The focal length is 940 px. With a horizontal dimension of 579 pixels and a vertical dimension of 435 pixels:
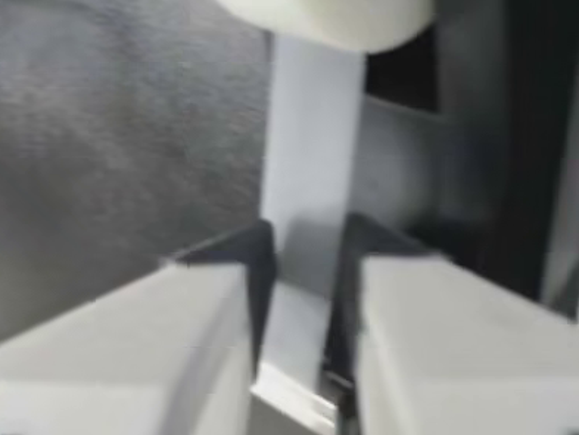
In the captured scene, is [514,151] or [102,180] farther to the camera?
[102,180]

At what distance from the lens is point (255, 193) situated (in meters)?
0.258

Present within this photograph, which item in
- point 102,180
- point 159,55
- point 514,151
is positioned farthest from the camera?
point 102,180

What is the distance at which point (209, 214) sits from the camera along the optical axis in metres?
0.278

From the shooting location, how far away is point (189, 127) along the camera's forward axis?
0.267 metres

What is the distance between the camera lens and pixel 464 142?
0.484 ft

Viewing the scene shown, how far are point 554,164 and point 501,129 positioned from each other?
19 millimetres

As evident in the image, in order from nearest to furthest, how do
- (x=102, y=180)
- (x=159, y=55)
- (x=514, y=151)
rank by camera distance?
(x=514, y=151) → (x=159, y=55) → (x=102, y=180)

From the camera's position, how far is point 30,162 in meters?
0.352

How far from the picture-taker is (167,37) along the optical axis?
0.257 meters

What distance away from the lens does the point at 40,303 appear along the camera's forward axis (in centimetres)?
40.1

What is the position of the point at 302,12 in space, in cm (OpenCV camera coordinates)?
(0.2, -2.8, 12.7)

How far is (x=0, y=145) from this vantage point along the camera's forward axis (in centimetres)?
36.5

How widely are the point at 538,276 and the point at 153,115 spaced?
0.475 feet

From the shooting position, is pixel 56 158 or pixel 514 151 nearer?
pixel 514 151

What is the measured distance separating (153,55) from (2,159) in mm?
130

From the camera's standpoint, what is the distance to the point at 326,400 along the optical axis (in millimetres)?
156

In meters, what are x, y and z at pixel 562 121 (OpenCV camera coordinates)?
(0.044, -0.016, 0.154)

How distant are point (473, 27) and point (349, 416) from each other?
64 millimetres

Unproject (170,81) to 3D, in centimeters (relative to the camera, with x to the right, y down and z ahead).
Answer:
(-3.4, -3.8, 26.5)

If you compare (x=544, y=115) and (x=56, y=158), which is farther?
(x=56, y=158)

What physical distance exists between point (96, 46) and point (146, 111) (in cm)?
2.6
